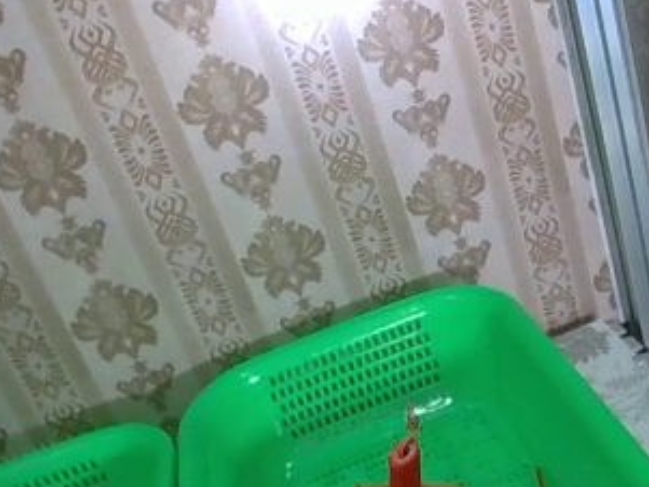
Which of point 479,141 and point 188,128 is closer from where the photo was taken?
point 188,128

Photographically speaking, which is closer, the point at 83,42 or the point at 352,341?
the point at 83,42

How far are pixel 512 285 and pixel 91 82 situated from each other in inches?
15.06

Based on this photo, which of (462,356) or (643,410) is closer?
(643,410)

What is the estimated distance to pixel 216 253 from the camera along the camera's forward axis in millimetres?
675

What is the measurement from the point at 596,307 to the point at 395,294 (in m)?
0.192

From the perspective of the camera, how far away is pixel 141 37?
603 millimetres

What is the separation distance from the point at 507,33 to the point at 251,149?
0.219 m

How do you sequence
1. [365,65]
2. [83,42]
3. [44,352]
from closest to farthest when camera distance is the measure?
[83,42]
[365,65]
[44,352]

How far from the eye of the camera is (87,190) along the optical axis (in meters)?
0.639

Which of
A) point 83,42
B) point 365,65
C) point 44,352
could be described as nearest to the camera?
point 83,42

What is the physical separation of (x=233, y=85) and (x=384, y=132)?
0.402 ft

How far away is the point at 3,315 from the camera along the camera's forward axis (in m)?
0.664

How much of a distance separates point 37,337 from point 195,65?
246 mm

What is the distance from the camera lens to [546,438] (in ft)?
1.885

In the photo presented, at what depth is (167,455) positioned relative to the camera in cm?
60.2

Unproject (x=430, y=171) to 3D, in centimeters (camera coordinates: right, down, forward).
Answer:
(8.6, -5.9, 67.8)

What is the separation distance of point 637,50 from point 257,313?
0.364 m

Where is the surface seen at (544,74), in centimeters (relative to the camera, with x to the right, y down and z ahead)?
(17.7, -13.6, 66.3)

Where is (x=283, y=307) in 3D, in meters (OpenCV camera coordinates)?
(-0.033, 0.052, 0.702)

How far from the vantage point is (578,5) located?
613 mm

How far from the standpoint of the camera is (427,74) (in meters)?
0.647

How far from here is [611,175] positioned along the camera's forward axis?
675mm
